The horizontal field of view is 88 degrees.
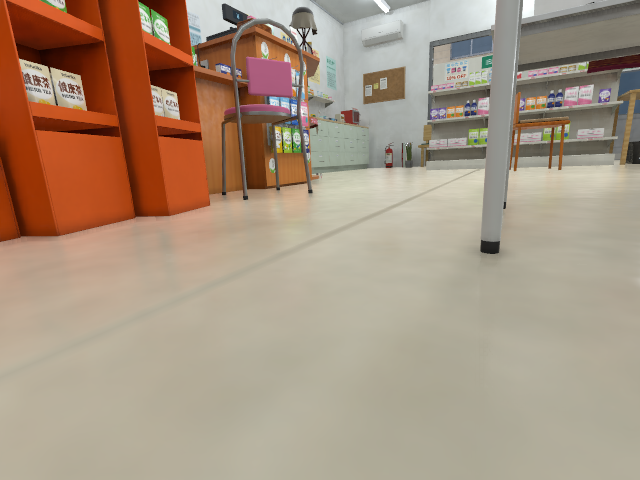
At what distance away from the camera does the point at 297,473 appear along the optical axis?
18.1cm

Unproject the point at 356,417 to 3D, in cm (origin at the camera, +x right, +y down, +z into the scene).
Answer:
(2.4, 11.7, 21.9)

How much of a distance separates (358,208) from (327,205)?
165 mm

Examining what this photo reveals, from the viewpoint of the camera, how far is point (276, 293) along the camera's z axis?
0.436 meters

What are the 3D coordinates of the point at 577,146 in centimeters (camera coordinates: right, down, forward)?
(307.8, -111.8, 395.4)

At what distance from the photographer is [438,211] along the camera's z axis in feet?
3.407

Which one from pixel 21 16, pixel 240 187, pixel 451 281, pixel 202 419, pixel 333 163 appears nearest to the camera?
pixel 202 419

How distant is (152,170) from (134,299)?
34.56 inches

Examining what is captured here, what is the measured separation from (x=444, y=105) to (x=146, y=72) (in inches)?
171.34

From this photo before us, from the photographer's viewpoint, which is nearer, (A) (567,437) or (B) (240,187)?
(A) (567,437)

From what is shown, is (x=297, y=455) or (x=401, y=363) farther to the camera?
(x=401, y=363)

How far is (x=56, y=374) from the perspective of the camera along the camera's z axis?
281mm

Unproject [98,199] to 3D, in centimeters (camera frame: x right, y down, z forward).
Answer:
(-69.6, -12.7, 104.0)

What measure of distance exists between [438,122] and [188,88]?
13.076ft

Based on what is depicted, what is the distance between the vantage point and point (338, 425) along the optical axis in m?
0.213

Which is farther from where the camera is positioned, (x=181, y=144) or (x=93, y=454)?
(x=181, y=144)

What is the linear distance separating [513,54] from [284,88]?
1.368 m

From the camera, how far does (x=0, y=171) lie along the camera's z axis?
0.868 m

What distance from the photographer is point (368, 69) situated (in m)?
6.926

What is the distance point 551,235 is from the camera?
0.674 meters

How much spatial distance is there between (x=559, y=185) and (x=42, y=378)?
6.711 feet

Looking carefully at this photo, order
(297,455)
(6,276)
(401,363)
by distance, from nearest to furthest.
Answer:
1. (297,455)
2. (401,363)
3. (6,276)

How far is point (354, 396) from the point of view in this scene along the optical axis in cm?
23.8
